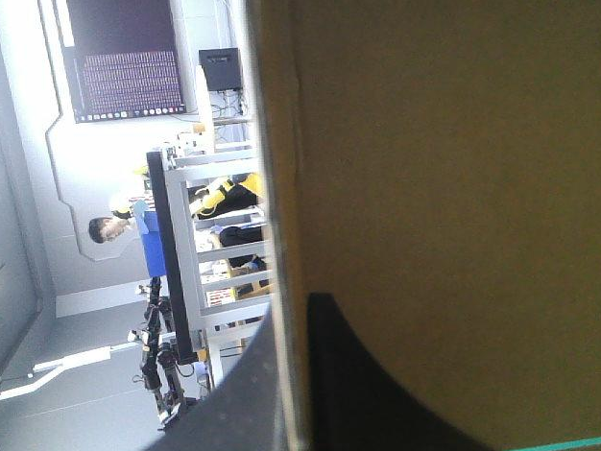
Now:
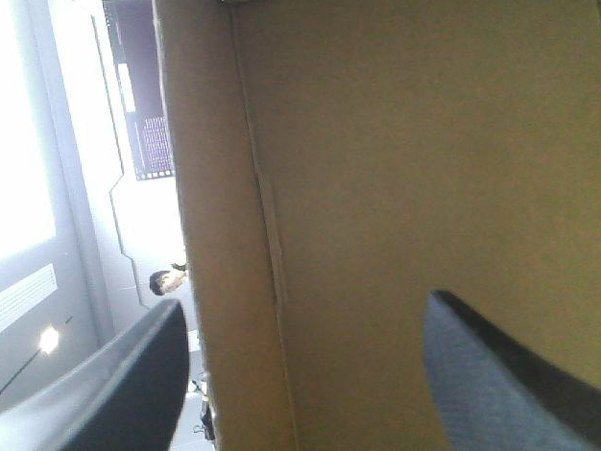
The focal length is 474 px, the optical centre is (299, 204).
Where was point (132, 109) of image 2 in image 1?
[71, 44]
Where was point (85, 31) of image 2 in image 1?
out of view
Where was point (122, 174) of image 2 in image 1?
[60, 114]
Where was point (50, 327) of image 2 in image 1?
out of view
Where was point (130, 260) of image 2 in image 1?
[68, 207]
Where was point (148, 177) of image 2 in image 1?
[88, 119]
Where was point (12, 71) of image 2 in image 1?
out of view
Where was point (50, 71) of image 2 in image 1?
out of view
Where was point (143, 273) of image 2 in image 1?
[82, 221]
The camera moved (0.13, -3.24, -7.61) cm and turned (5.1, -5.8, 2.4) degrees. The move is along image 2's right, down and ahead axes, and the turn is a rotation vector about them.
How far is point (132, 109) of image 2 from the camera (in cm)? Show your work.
Match in image 1: (71, 44)
Lens distortion: small
Without the rotation = (71, 44) rotated by (-5.1, 5.8, -2.4) degrees = (127, 103)
Parallax in y = 103 - 109 = -6 px, too small to triangulate
Estimated depth: about 338.1 cm
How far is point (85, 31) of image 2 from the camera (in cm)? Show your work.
Match in image 1: out of view, so can't triangulate
Estimated depth: about 301.0 cm
